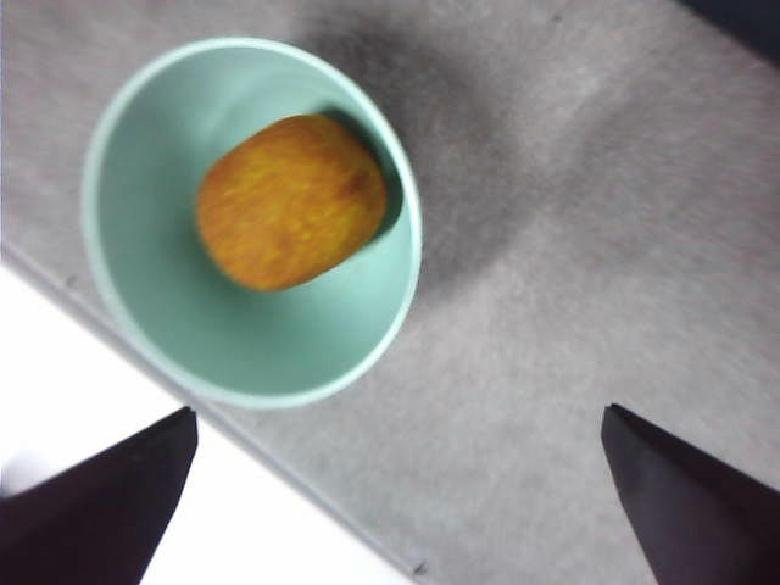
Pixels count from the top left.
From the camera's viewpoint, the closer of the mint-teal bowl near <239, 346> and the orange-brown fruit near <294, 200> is the orange-brown fruit.
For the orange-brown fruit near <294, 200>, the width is 6.9 cm.
